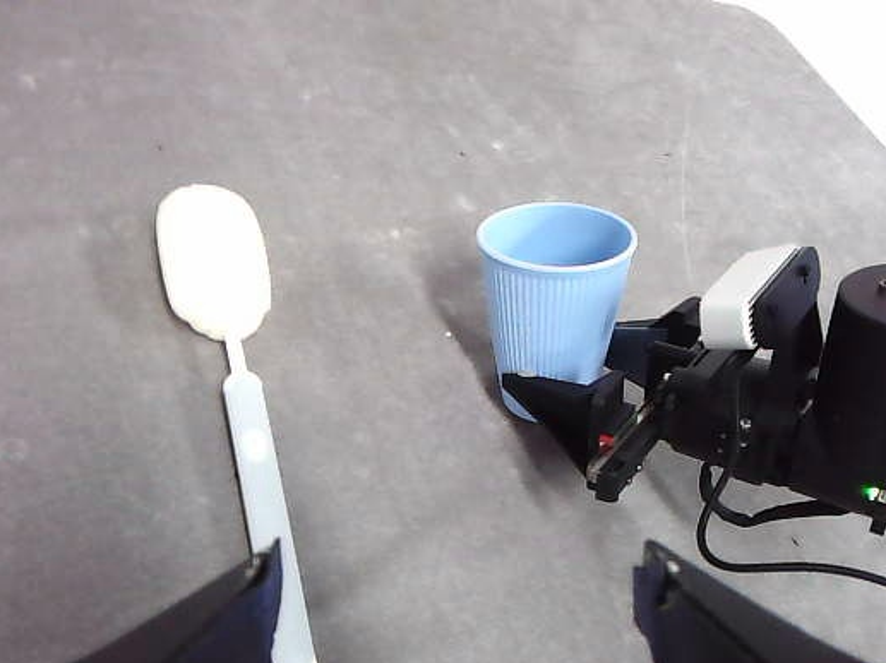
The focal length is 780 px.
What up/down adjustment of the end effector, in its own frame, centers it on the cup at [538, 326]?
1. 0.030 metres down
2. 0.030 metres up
1
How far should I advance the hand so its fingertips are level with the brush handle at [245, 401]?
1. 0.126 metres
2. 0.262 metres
2
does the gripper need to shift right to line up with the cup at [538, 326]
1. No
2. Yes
2
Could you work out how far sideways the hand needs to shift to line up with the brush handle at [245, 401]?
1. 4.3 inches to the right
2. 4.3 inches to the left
2
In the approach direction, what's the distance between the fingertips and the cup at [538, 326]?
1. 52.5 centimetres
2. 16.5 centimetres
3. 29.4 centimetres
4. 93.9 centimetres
3
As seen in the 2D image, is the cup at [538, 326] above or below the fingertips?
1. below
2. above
2
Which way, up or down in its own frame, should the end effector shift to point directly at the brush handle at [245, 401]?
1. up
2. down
2
